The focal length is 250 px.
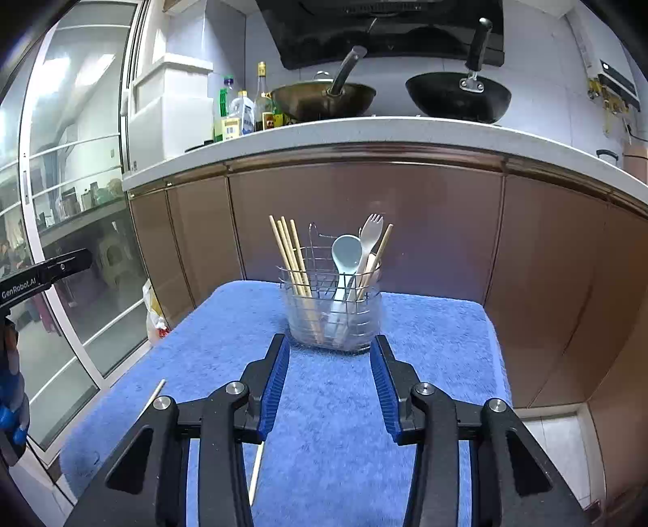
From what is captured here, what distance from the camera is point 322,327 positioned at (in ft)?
1.14

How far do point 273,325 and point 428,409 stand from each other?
38.7cm

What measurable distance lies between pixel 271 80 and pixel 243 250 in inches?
33.55

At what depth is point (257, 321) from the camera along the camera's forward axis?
438 millimetres

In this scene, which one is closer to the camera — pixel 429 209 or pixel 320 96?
pixel 429 209

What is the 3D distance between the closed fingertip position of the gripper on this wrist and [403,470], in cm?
18.4

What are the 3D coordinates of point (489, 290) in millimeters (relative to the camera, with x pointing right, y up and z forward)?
(317, -28, 424)

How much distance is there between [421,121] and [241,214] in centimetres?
41.4

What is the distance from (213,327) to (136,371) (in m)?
0.17

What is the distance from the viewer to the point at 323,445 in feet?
0.73

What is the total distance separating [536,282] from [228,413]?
0.55 m

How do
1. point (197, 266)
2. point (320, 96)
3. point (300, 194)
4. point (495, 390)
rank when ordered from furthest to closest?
point (197, 266) > point (320, 96) > point (300, 194) > point (495, 390)

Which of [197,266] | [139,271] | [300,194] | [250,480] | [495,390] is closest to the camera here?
[250,480]

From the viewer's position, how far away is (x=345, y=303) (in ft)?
1.07

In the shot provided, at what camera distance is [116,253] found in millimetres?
814

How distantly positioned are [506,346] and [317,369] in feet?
1.48

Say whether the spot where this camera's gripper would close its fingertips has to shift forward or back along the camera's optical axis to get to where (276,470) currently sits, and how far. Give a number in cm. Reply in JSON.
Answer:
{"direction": "forward", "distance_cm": 6.6}

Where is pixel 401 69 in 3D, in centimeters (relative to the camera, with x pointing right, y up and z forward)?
(27.5, 78.9, 67.7)

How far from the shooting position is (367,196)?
0.43 metres

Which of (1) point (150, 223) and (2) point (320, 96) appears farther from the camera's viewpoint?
(1) point (150, 223)

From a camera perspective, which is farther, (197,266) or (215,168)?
(197,266)

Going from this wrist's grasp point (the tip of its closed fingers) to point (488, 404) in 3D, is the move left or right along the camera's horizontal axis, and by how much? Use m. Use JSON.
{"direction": "right", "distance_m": 0.051}

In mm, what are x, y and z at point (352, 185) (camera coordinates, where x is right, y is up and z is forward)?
(41, 161, 425)

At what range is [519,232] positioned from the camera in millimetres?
356

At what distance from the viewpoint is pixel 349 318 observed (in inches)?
13.00

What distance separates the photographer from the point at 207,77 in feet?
1.88

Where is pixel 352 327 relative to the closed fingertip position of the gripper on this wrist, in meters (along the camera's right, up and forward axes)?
(0.030, -0.033, 0.204)
